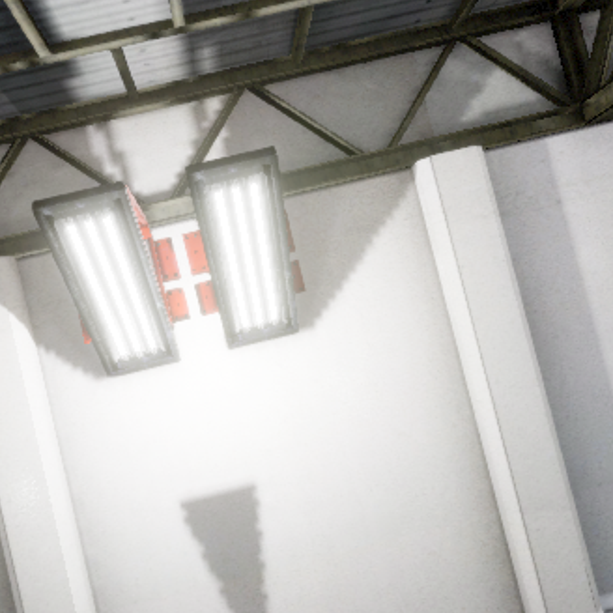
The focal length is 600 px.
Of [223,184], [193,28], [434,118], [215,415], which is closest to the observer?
[223,184]

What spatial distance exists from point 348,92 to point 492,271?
1.97m

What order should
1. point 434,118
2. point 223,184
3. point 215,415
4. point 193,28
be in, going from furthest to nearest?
point 434,118, point 215,415, point 193,28, point 223,184

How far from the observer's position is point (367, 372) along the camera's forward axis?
5104 millimetres

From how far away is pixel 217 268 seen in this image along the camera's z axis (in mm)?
4423

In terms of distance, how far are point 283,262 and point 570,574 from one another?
338cm

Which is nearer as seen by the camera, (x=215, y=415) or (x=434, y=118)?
(x=215, y=415)

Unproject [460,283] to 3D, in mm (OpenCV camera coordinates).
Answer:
(1224, -176, 5041)

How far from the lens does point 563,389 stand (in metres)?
5.30

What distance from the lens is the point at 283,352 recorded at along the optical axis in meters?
5.03

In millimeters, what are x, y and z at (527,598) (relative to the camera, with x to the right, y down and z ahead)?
(1766, 2382, 4958)

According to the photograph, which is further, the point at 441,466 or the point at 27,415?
the point at 441,466

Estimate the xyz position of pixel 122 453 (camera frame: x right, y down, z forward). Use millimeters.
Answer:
(-1541, 1225, 4780)

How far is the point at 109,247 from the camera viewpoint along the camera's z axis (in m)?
4.02

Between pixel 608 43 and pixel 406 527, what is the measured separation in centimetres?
425

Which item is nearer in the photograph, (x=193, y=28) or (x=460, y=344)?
(x=193, y=28)

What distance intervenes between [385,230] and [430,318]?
0.84m

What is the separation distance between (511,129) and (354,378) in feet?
8.35

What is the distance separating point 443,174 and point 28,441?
157 inches

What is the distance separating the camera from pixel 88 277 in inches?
161

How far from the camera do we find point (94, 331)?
14.4 feet

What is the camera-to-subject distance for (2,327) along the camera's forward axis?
178 inches

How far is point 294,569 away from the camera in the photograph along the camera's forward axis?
16.0 ft
